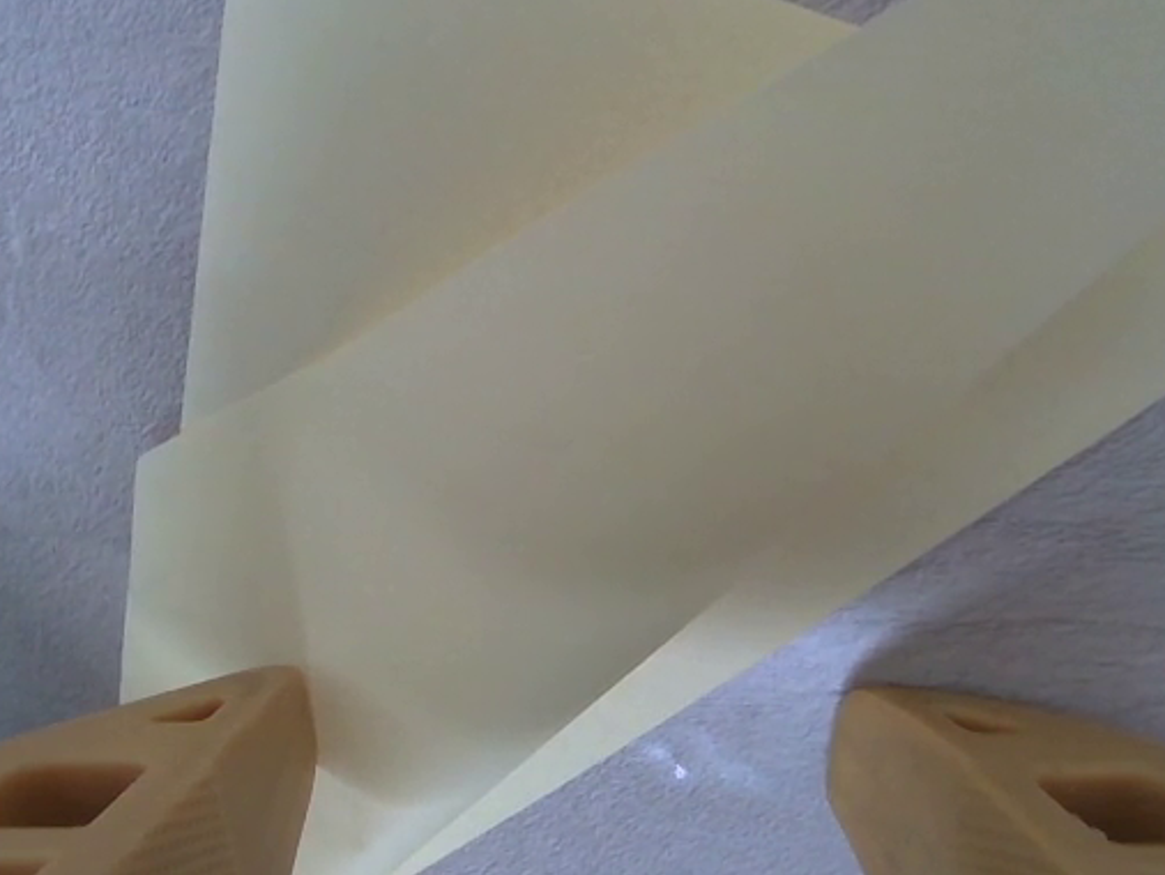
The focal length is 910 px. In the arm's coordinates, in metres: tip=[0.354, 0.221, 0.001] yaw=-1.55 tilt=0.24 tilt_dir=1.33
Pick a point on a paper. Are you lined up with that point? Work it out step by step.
Paper: at (477, 512)
Spot straight below the gripper: (593, 707)
Offset right in the picture ≈ -0.011 m
Offset up in the picture ≈ 0.022 m
Picture right, in the arm's axes = (cos(yaw), sin(yaw)) = (cos(-1.55), sin(-1.55)) = (0.021, -1.000)
Picture up, in the arm's axes = (-sin(yaw), cos(yaw)) = (1.000, 0.021)
Move = offset right × picture right + offset up × picture up = -0.011 × (0.021, -1.000) + 0.022 × (1.000, 0.021) = (0.022, 0.011) m
New position = tip + move = (0.354, 0.221) + (0.022, 0.011) = (0.376, 0.232) m
Distance to move = √(0.022² + 0.011²) = 0.025 m
Lined up (within 0.02 m)? 0.025 ≥ 0.02, so no
